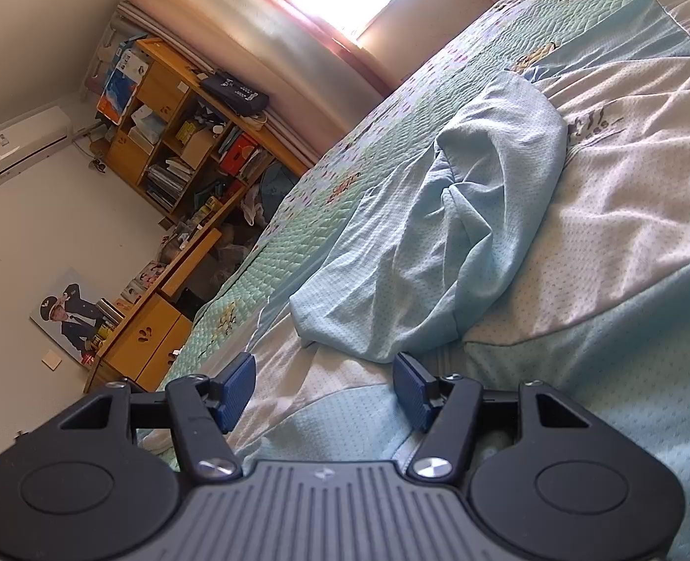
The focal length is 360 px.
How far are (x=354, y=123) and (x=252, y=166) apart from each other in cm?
67.5

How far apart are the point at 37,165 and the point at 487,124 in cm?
279.0

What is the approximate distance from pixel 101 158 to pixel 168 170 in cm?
65.4

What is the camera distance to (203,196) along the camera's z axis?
91.63 inches

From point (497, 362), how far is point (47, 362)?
2066mm

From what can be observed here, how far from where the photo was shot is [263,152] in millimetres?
2106

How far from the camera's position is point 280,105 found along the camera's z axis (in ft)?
6.960

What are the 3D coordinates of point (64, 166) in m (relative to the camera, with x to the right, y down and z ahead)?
(-1.971, -0.801, 1.965)

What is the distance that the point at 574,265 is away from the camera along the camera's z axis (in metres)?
0.114

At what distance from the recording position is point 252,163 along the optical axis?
213.7 cm

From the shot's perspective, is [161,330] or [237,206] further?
[237,206]

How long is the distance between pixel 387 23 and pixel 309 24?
1.551 feet

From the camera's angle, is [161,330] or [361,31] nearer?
[161,330]

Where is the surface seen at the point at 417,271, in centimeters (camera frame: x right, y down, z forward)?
(3.7, -0.5, 18.4)

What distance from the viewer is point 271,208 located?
225.3cm

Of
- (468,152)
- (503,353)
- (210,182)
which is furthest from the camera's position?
(210,182)

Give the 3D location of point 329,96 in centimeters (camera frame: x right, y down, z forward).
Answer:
(-8.2, -112.4, 206.0)

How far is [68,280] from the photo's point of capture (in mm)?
1672

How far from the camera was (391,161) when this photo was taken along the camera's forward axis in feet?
1.537

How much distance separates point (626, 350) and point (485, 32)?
35.75 inches

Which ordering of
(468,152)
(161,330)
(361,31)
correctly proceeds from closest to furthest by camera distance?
(468,152) → (161,330) → (361,31)

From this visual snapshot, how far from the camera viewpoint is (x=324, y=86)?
2034 millimetres

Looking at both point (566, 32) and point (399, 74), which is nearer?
point (566, 32)
